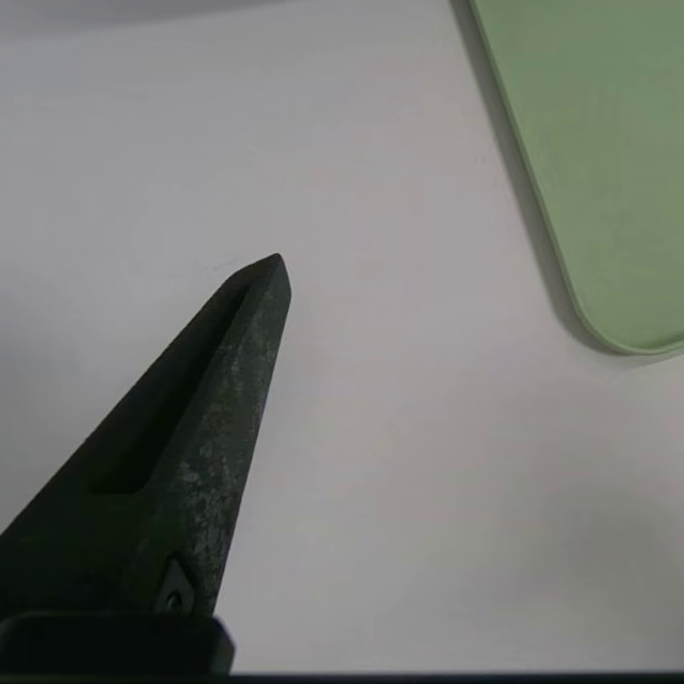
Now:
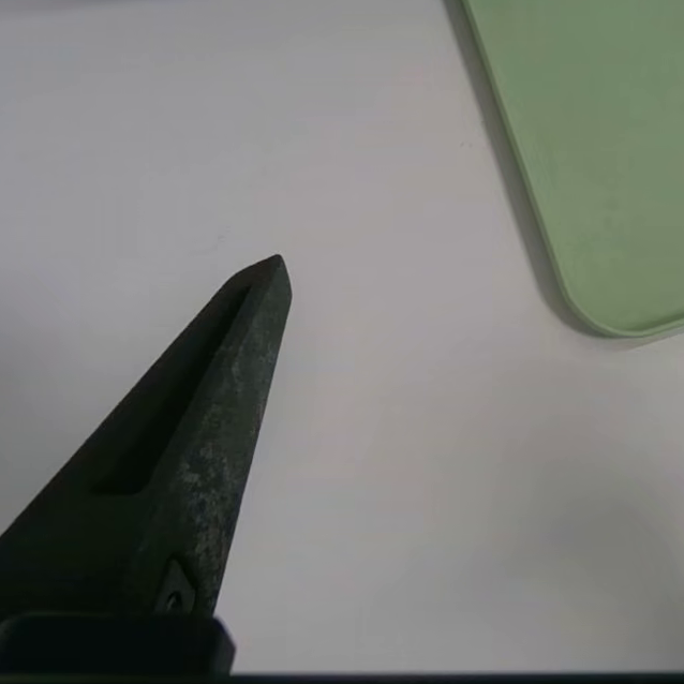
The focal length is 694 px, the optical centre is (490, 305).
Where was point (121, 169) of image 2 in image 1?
[134, 186]
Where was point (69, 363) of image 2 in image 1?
[81, 380]
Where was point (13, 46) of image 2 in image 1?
[29, 65]
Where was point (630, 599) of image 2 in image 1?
[644, 621]
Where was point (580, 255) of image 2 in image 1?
[592, 271]
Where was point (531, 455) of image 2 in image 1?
[543, 473]
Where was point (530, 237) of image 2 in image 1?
[542, 253]
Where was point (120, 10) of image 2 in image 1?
[135, 28]
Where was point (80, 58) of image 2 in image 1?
[95, 76]
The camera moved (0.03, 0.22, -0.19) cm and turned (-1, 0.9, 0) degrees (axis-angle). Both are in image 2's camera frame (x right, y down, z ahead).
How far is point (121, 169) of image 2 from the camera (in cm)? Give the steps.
Match in image 1: (134, 186)
Lens distortion: small
With the camera's turn undone = (134, 186) rotated by (1, -0.9, 0) degrees = (119, 172)
Shift in y = 172 − 169 = 3 px, too small to triangulate
Depth ≈ 30.7 cm
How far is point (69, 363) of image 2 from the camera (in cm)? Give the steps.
Match in image 1: (81, 380)
Lens distortion: small
With the camera's turn undone = (81, 380) rotated by (1, -0.9, 0) degrees = (67, 368)
Shift in y = 368 − 363 = 5 px, too small to triangulate
Depth ≈ 28.4 cm
